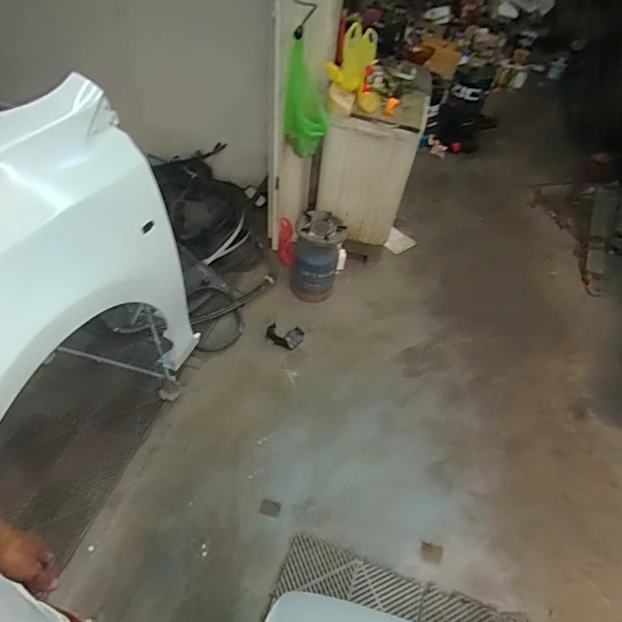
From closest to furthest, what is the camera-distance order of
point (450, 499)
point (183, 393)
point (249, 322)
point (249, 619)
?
point (249, 619) < point (450, 499) < point (183, 393) < point (249, 322)

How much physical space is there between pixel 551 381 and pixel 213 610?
154.5cm

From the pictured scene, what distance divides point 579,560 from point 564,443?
1.445ft

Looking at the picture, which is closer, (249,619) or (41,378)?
(249,619)

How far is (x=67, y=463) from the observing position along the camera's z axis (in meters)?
1.43

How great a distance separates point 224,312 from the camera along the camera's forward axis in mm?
1868

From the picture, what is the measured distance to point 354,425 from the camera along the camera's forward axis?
1.61 meters

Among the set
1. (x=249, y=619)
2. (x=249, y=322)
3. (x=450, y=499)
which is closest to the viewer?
(x=249, y=619)

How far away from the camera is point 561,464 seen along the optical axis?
5.346ft

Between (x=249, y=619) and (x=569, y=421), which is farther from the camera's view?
(x=569, y=421)

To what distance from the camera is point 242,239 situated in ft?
6.98

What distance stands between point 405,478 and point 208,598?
2.319ft

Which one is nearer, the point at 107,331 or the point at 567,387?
the point at 107,331

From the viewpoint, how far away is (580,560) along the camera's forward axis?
137.7 cm

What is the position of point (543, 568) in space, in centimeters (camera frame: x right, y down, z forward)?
(71.7, 79.4, 135.1)

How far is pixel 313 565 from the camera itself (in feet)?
4.29

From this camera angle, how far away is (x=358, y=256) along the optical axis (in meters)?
2.15

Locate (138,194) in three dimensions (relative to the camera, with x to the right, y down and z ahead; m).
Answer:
(-0.401, -0.270, 1.016)

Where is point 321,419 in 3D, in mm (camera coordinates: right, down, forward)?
(39, 404, 1622)

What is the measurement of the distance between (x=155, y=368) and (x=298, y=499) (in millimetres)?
677

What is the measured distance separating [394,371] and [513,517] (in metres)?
0.65

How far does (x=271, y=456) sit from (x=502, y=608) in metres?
0.81

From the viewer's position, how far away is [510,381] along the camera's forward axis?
1833 millimetres
